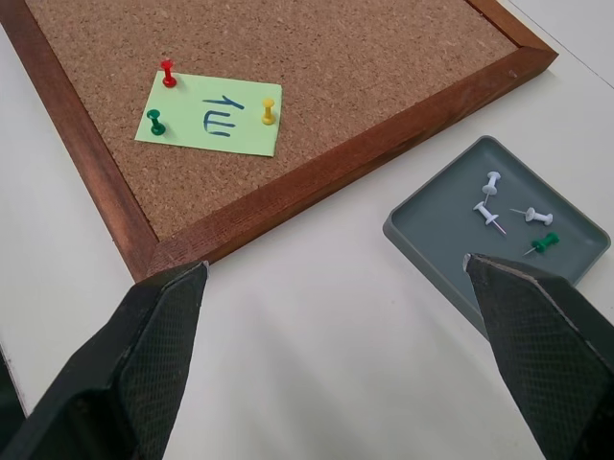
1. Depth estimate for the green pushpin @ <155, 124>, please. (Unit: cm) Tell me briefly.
The green pushpin @ <155, 124> lies at roughly 20.1 cm from the camera.
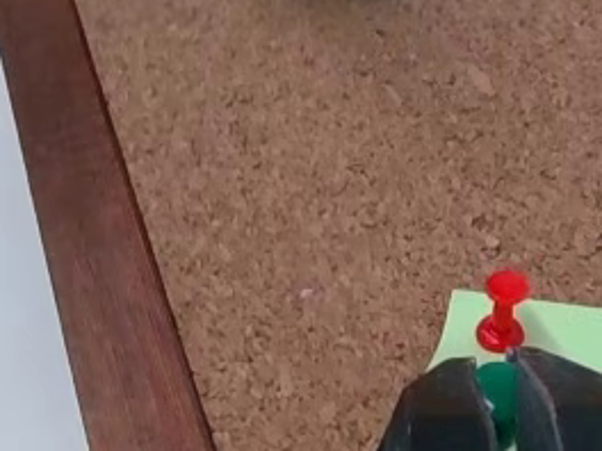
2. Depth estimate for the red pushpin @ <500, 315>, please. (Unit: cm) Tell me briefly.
The red pushpin @ <500, 315> lies at roughly 13.5 cm from the camera.
